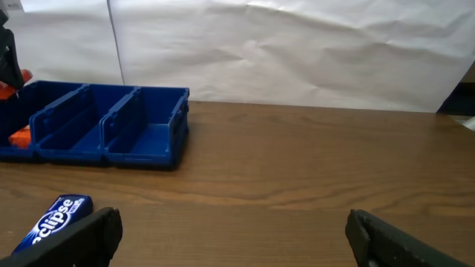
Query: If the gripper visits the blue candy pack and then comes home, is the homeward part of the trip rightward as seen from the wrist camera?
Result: yes
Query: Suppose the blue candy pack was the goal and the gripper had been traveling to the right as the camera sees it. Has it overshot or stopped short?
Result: overshot
